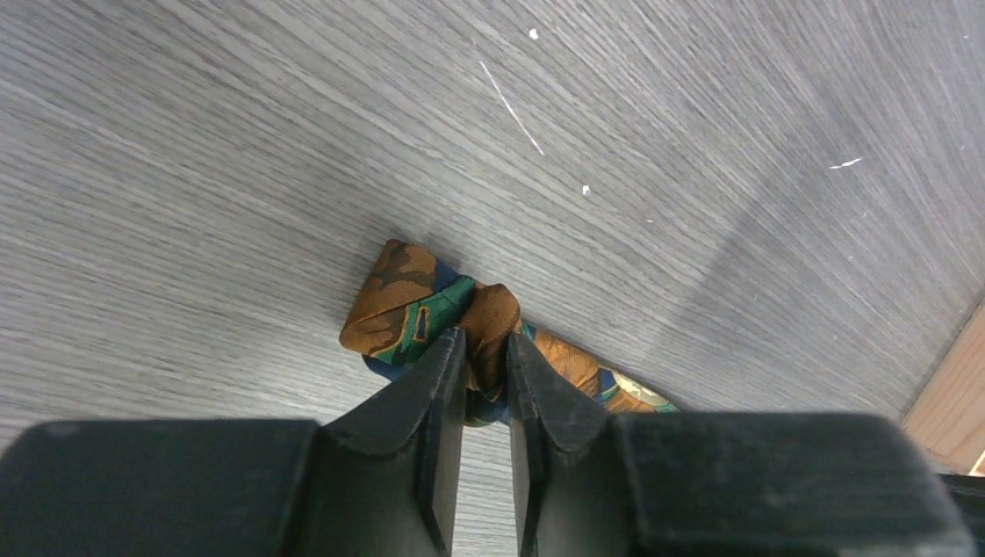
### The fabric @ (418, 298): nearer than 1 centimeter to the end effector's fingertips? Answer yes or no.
No.

